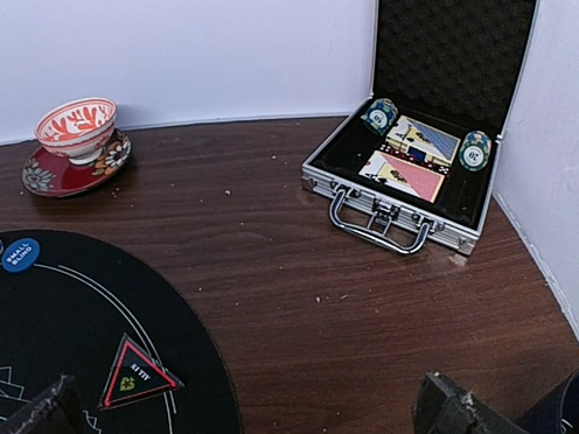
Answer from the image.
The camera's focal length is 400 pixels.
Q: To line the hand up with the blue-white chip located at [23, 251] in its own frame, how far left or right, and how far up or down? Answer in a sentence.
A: Move 24.7 cm left and 12.5 cm down.
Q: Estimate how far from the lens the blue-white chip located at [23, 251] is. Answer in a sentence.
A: That's 38.7 cm.
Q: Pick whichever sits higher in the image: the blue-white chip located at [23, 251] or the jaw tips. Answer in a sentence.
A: In the image, the blue-white chip located at [23, 251] appears higher than the jaw tips.
